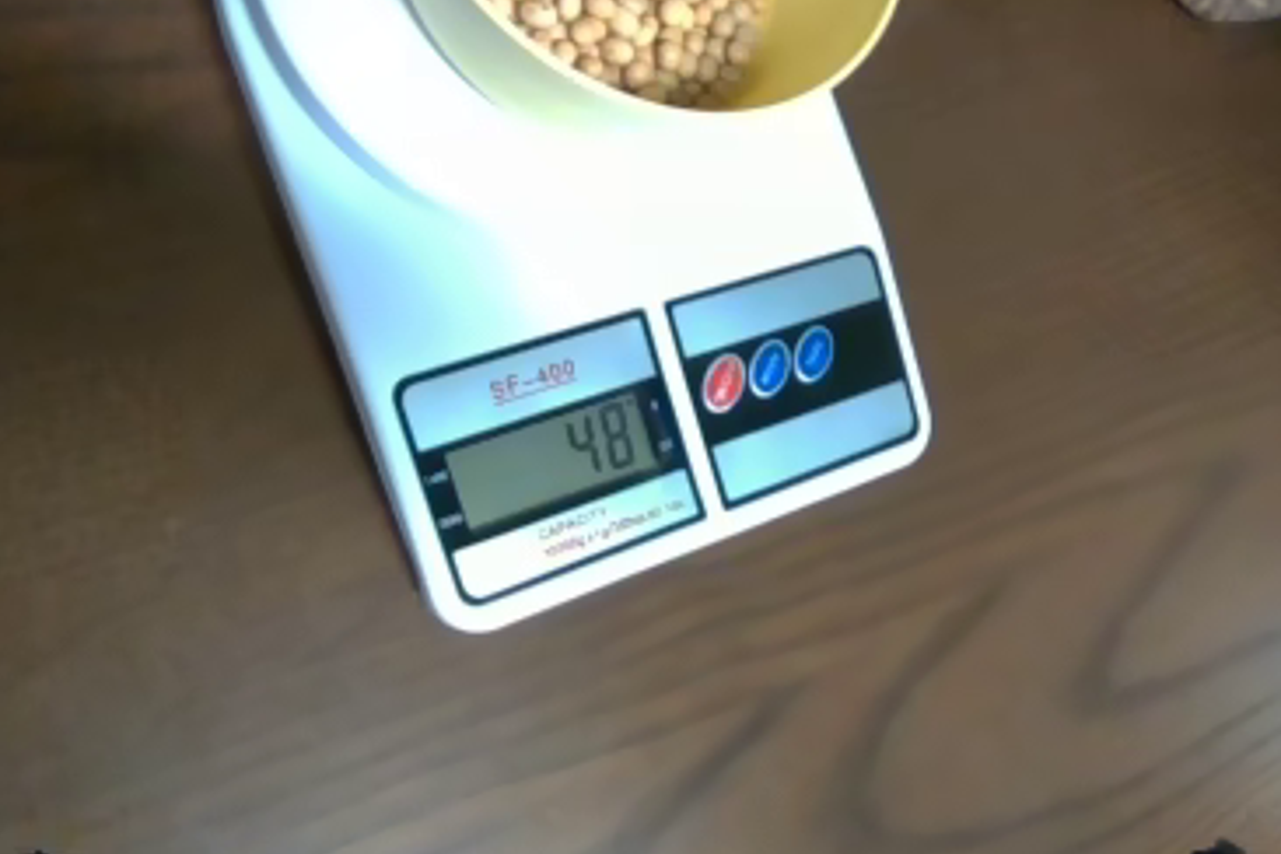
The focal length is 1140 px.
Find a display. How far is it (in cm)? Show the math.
Position in the image: (579, 449)
Endpoints: (461, 491), (646, 427)
Size in pixels = √((646 − 461)² + (491 − 427)²) = 196 px
True size ≈ 5.0 cm
Depth = focal length × true size / size in pixels = 1140 × 5.0 / 196 = 29.1 cm
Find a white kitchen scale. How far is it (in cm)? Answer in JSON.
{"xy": [610, 299], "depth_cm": 28.2}
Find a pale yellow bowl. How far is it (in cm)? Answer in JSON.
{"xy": [470, 33], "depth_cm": 22.2}
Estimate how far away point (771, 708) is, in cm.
31.2
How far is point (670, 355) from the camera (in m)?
0.290
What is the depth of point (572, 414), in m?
0.278
